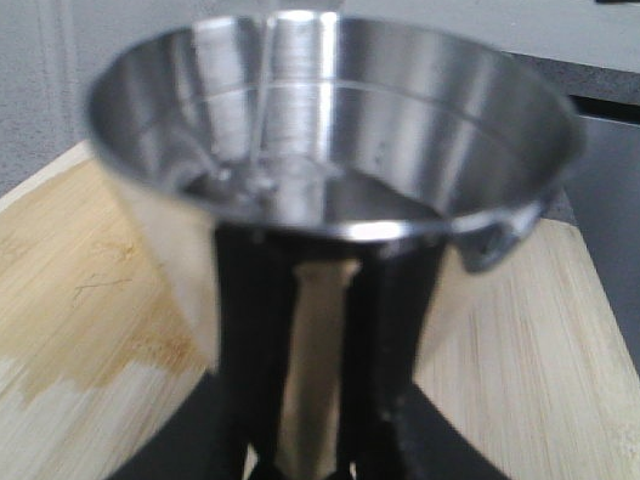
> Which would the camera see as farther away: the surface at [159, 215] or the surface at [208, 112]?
surface at [208, 112]
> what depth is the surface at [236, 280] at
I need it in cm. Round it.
7
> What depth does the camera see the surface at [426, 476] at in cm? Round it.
7
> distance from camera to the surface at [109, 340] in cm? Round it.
21
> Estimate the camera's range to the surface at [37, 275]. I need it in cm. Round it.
24
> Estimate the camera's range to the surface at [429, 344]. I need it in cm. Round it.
23
